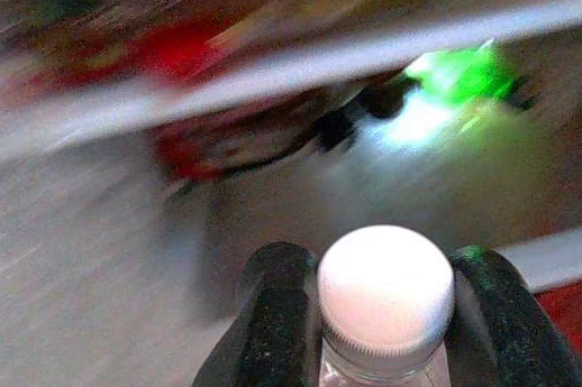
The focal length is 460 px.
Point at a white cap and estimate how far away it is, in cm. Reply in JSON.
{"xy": [385, 287], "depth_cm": 8.8}
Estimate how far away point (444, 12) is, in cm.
14.7
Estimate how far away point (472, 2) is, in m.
0.15
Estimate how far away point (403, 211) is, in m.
0.34
